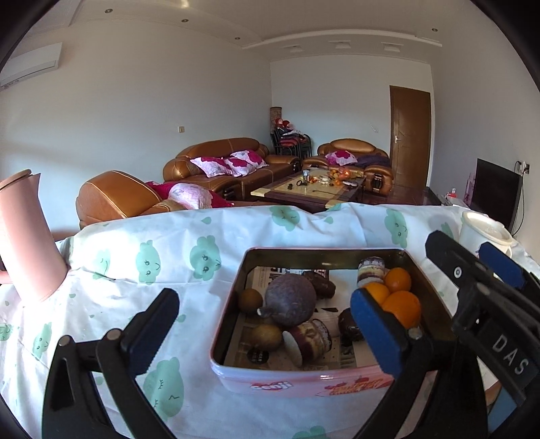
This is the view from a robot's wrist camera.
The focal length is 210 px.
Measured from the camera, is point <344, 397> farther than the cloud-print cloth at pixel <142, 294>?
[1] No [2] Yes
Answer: 1
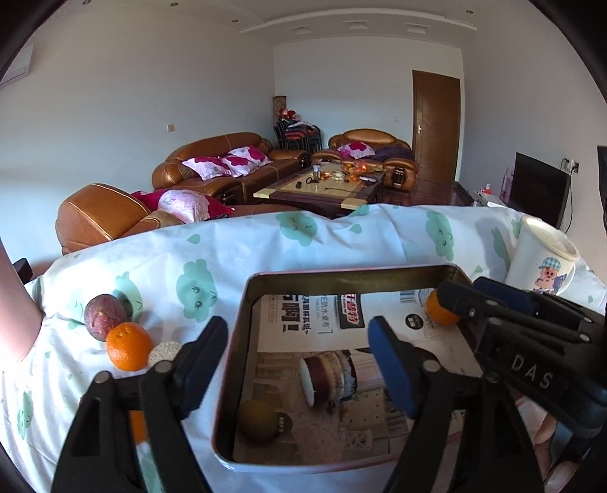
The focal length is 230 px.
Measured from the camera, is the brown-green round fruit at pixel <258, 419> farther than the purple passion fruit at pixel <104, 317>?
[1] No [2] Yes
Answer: 1
